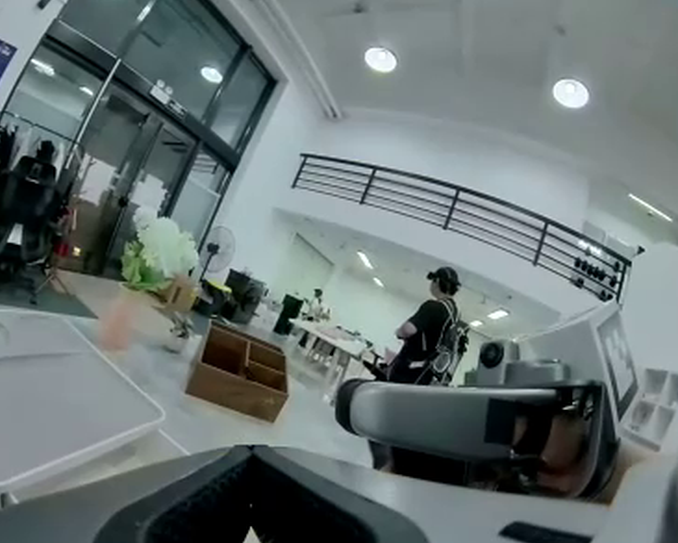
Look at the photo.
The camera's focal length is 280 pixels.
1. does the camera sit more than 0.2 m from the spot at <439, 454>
no
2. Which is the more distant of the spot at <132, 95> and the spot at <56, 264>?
the spot at <132, 95>
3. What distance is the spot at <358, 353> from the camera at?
2.36 m
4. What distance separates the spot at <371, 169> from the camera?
5.38 m
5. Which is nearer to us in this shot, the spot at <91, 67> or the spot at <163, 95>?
the spot at <91, 67>
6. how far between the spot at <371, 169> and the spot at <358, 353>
4.01 m
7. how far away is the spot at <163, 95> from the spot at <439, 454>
4.46 m
